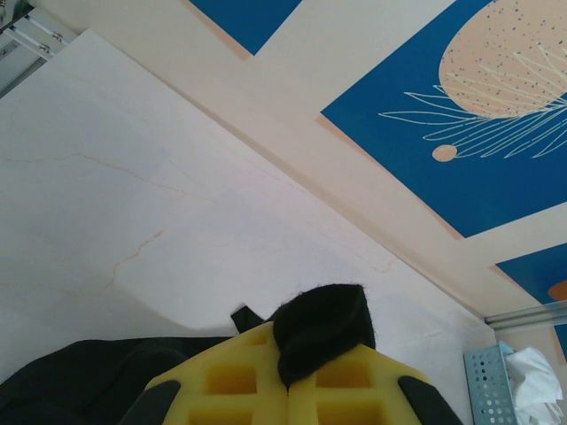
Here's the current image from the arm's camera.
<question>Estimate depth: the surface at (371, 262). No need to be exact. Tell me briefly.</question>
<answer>The distance between the lens and the surface at (371, 262) is 67 centimetres.</answer>
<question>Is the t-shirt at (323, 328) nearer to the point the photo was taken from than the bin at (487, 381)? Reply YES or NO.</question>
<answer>YES</answer>
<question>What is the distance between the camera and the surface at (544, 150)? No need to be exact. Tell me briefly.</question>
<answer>Measured from the camera, the surface at (544, 150) is 51 centimetres away.</answer>
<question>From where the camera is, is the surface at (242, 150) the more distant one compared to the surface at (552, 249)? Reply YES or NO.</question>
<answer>NO</answer>
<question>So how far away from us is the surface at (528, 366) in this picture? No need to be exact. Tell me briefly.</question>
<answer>Along the camera's viewing axis, the surface at (528, 366) is 70 centimetres out.</answer>
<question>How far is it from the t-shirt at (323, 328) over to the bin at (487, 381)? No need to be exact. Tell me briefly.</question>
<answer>Measured in 3D, the distance from the t-shirt at (323, 328) to the bin at (487, 381) is 80 centimetres.</answer>
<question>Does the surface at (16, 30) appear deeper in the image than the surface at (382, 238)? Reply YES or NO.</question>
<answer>NO</answer>
